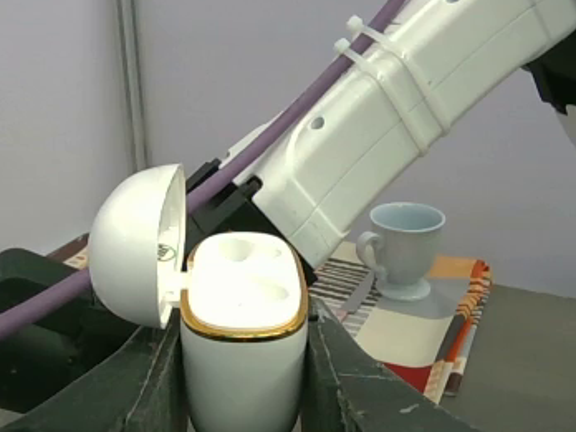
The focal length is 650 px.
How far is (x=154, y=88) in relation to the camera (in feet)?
3.345

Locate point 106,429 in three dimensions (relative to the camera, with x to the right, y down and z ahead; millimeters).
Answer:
(-22, 26, 75)

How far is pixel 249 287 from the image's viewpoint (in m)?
0.117

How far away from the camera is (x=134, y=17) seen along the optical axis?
984 millimetres

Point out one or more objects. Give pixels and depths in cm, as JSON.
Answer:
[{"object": "open charging case", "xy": [242, 338], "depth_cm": 10.4}]

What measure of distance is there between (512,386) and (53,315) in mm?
490

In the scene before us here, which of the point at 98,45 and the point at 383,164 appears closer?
the point at 383,164

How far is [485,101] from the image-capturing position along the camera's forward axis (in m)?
0.811

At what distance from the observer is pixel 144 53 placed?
100.5cm

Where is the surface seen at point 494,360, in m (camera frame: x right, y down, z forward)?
(0.208, 0.147, 0.669)

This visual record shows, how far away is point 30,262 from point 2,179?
60.4 cm

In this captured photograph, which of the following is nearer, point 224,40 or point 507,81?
point 507,81

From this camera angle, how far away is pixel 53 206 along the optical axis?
36.23 inches

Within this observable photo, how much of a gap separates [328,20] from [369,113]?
59.9cm

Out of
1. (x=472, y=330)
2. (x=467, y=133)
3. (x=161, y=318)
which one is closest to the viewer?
(x=161, y=318)

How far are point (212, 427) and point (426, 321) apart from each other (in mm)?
641

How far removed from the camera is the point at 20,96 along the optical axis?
2.745 ft

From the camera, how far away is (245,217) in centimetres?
28.6
